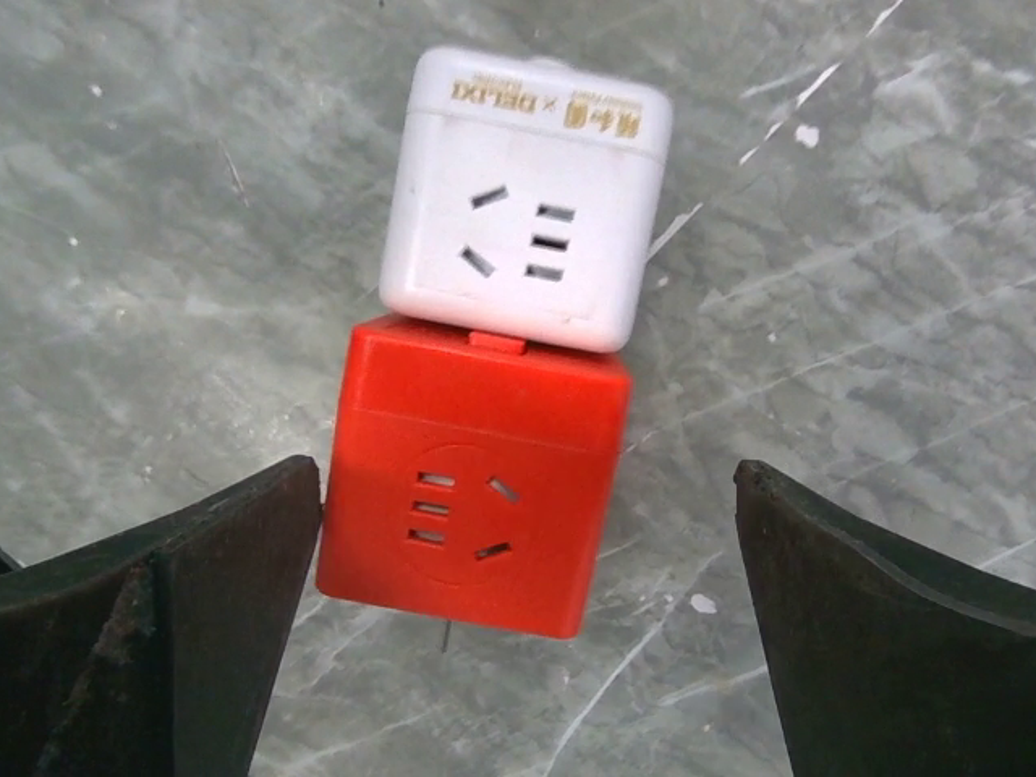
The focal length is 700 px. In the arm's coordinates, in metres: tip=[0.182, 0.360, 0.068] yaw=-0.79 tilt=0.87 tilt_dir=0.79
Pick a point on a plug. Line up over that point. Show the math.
Plug: pixel (536, 138)
Spot straight below the gripper: (524, 473)
Error right in the picture ≈ 0.003 m
Error up in the picture ≈ 0.070 m
Picture right, in the arm's axes = (cos(yaw), sin(yaw)) = (cos(-0.79), sin(-0.79)) = (0.704, -0.710)
Picture up, in the arm's axes = (-sin(yaw), cos(yaw)) = (0.710, 0.704)
Move = error right · picture right + error up · picture up = 0.003 · (0.704, -0.710) + 0.070 · (0.710, 0.704) = (0.052, 0.047) m
Goal = tip + move = (0.182, 0.360) + (0.052, 0.047) = (0.234, 0.407) m
Length of the move = √(0.052² + 0.047²) = 0.070 m
Already lined up (within 0.02 m)? 0.070 ≥ 0.02, so no
